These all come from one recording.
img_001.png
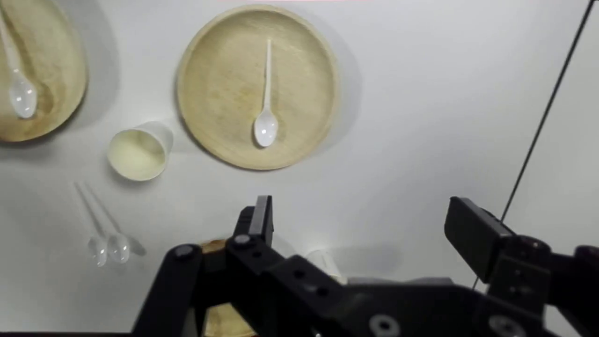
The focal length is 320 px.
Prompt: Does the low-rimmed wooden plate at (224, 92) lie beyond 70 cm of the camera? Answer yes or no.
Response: No.

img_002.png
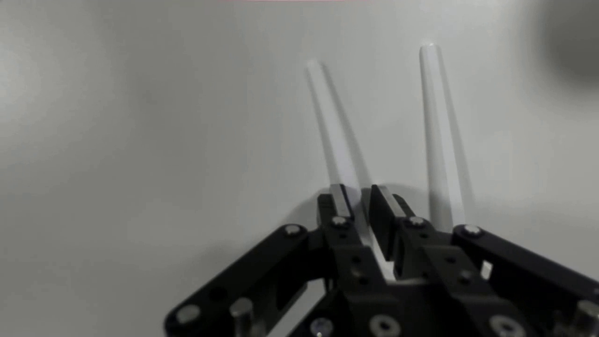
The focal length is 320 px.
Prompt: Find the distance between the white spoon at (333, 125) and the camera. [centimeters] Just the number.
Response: 16

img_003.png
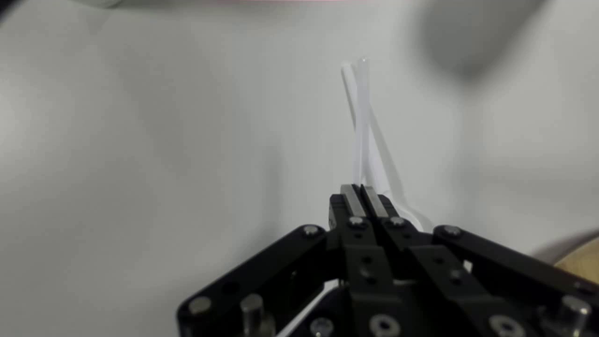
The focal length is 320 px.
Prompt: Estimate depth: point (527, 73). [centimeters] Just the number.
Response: 23

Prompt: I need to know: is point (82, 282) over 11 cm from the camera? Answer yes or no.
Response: Yes.

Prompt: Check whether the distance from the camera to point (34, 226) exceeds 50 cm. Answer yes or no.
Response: No.

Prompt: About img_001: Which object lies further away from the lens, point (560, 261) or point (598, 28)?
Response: point (598, 28)

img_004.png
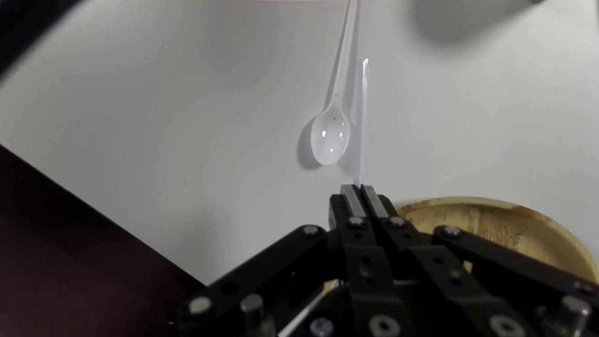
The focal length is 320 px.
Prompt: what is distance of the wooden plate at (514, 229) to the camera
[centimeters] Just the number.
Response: 30

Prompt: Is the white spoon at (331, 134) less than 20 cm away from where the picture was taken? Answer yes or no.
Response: No.

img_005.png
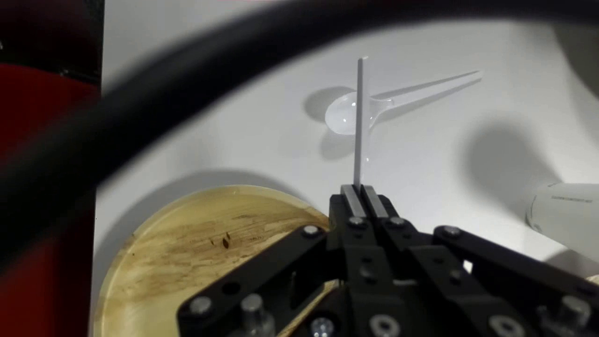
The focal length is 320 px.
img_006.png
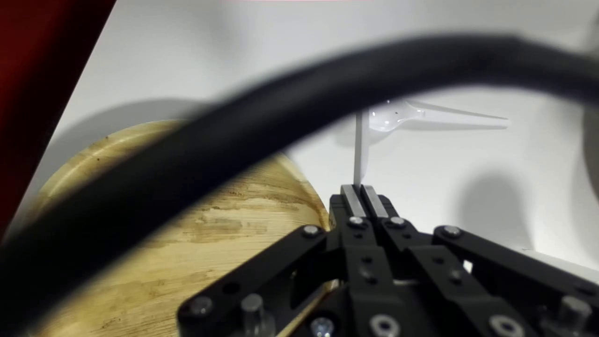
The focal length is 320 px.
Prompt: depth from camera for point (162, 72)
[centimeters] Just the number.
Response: 26

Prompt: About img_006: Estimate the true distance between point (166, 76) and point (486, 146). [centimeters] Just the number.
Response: 30

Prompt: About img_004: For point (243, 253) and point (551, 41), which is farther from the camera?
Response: point (243, 253)

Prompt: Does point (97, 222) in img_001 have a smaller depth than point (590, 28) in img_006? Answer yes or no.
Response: No.

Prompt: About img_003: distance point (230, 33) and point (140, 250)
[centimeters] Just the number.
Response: 18

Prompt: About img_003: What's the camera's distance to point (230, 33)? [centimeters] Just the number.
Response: 22

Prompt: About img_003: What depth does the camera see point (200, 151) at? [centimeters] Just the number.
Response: 23

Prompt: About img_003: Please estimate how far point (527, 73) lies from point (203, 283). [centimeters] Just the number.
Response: 28

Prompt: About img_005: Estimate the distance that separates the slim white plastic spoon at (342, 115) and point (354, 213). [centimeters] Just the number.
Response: 17

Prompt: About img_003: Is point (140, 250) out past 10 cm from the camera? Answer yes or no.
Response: Yes.

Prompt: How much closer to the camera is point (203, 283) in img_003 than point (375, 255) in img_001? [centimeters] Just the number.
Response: 41

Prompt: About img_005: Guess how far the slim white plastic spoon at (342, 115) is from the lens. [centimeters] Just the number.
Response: 29

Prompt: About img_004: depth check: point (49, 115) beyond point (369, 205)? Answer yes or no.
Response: Yes.

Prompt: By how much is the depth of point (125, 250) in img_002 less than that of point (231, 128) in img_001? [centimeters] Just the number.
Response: 35

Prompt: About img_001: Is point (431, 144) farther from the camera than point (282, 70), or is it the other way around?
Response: point (431, 144)

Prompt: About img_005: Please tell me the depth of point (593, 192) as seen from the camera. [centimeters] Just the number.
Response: 26

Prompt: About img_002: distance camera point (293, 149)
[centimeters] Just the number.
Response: 16

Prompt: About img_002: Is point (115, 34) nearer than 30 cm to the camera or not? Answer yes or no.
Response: Yes.

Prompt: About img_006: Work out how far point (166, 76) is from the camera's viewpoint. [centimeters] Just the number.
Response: 26

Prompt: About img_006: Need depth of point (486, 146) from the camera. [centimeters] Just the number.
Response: 31

